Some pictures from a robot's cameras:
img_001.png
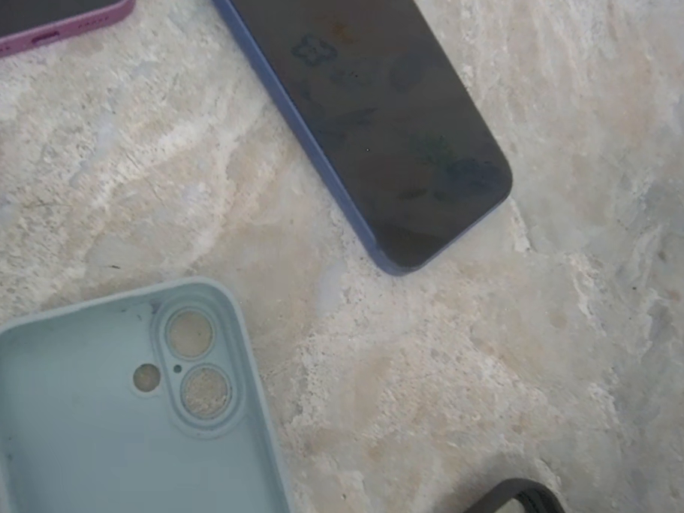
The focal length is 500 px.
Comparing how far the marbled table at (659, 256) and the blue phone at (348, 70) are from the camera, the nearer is the blue phone.
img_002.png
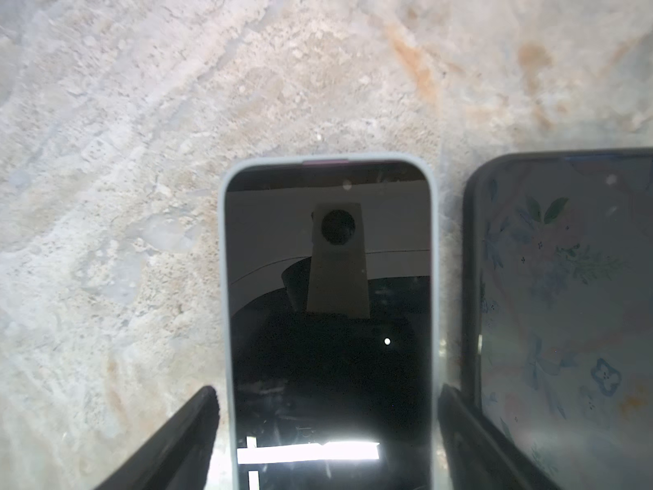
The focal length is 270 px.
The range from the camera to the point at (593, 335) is 3.6 in.
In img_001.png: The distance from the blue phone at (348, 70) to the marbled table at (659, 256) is 6.5 in.
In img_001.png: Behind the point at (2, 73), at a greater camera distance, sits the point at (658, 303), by 3.7 in.
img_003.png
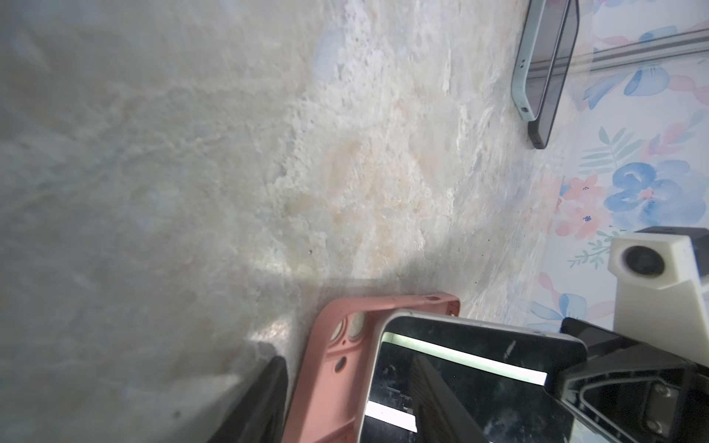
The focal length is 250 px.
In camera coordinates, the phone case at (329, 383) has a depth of 4.5 in.
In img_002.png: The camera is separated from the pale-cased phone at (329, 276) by 3.7 in.
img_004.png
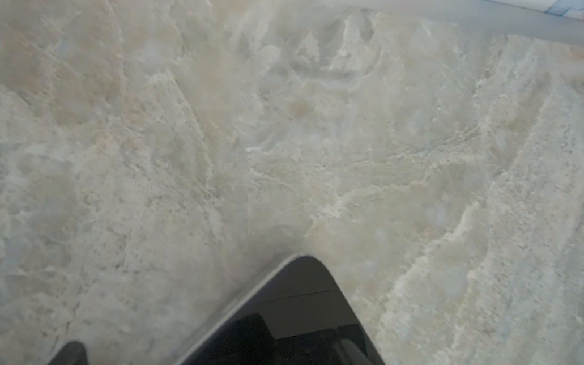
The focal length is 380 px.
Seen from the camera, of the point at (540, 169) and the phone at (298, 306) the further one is the point at (540, 169).
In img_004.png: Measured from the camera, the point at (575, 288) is 9.0 in away.
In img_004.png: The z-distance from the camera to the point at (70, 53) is 4.0 in.
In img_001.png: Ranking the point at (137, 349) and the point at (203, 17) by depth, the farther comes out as the point at (203, 17).
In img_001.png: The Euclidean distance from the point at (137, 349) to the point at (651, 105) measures 10.4 in.
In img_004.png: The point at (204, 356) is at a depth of 4.3 in.
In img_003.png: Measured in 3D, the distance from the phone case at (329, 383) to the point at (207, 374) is 2.2 in.
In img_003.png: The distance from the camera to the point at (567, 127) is 18.3 in.
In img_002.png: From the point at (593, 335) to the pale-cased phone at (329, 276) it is 3.6 in.
